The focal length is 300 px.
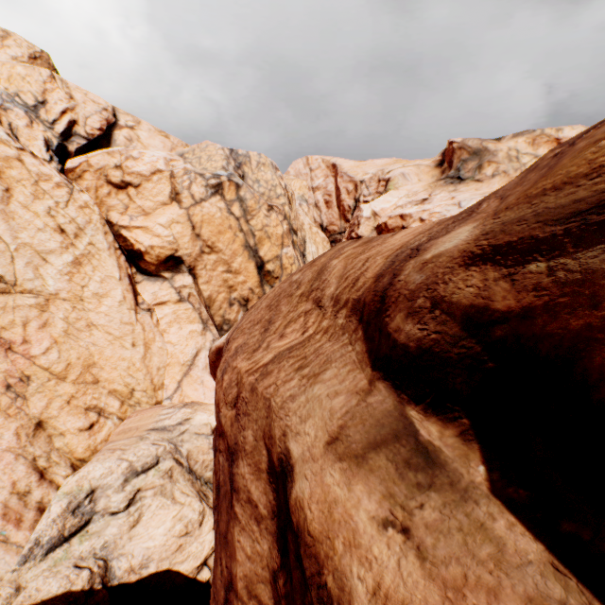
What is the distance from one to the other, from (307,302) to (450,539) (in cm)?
391

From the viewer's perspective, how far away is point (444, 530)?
2191 mm

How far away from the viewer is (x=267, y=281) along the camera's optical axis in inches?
1158

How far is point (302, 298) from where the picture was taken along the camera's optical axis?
571cm

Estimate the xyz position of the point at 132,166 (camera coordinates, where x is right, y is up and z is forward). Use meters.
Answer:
(-12.87, 10.29, 22.94)

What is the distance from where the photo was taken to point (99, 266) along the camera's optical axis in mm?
19406

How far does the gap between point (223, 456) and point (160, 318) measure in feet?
60.8

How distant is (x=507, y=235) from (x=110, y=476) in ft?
50.2

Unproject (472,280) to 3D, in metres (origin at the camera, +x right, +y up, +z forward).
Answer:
(1.46, 0.19, 2.61)

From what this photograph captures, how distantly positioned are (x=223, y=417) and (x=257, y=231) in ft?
80.6

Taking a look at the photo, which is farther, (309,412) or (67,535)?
(67,535)

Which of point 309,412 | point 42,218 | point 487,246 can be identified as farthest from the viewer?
point 42,218

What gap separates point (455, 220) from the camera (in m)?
4.51

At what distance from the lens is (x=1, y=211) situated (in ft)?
50.9

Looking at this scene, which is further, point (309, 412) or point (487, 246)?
point (309, 412)

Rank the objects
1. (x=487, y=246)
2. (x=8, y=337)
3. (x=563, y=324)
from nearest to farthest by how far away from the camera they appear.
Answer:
(x=563, y=324), (x=487, y=246), (x=8, y=337)

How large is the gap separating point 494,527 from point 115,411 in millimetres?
19096

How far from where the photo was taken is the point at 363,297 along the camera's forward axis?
4.33 metres

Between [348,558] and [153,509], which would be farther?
[153,509]

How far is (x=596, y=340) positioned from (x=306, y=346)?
3444 mm

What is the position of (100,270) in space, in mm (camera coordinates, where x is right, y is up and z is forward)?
(-12906, 2025, 19344)

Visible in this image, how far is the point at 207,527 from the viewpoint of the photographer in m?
13.1

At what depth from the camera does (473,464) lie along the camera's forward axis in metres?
2.54
